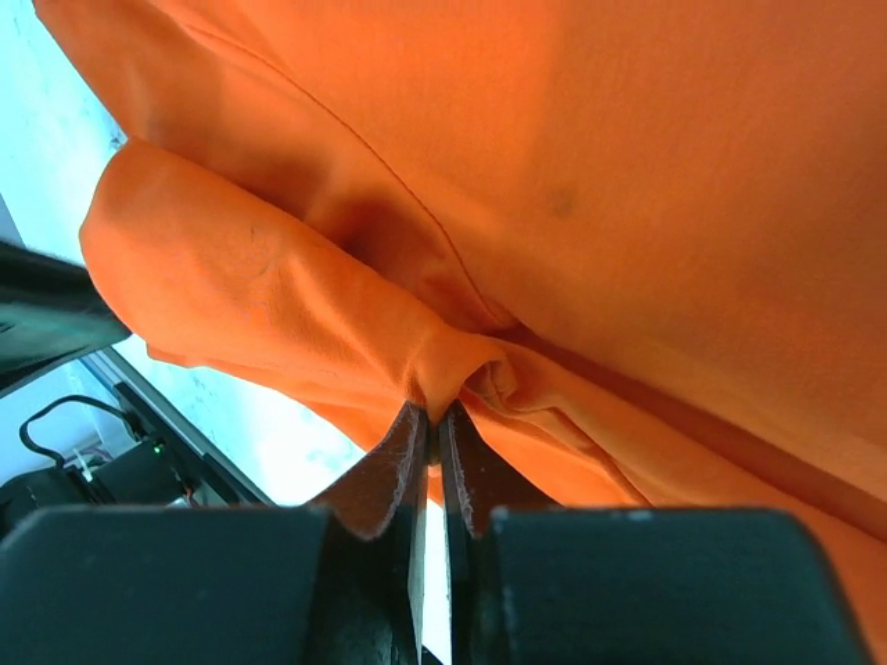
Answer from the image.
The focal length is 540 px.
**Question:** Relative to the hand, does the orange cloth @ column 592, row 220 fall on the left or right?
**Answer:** right

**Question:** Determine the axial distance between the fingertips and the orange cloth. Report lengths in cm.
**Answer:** 1.6 centimetres

